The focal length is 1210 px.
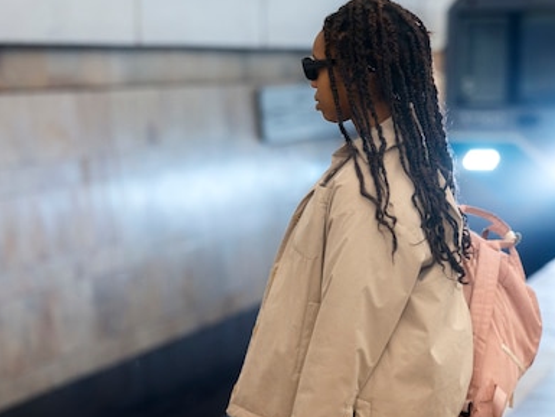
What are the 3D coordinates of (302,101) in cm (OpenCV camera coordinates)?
(27, -118, 1350)

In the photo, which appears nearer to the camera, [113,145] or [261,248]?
[113,145]

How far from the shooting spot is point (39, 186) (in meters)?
9.16

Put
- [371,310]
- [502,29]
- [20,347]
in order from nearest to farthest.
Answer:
1. [371,310]
2. [20,347]
3. [502,29]

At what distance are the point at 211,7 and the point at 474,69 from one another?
2.97 meters

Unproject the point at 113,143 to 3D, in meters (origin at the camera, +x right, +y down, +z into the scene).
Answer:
(-1.37, -0.54, 10.10)

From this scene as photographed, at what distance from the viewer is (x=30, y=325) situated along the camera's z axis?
898 centimetres

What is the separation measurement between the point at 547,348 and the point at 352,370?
14.2 feet

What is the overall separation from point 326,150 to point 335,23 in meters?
11.8

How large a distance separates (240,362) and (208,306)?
2.93ft

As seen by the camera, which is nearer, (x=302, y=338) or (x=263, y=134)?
(x=302, y=338)

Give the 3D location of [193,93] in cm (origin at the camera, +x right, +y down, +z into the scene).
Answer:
(-78, -108, 1135)

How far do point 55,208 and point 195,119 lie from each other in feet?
7.71

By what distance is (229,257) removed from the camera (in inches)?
469

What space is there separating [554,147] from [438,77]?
5.47m

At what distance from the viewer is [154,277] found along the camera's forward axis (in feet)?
34.9

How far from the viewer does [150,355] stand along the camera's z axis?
1054 cm

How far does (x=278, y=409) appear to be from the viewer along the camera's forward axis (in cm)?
237

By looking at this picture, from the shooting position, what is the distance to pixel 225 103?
39.2ft

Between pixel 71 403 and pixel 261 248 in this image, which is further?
pixel 261 248

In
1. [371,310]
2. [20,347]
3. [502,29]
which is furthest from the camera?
[502,29]

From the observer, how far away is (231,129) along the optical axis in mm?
11993

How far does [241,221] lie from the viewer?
12133 mm
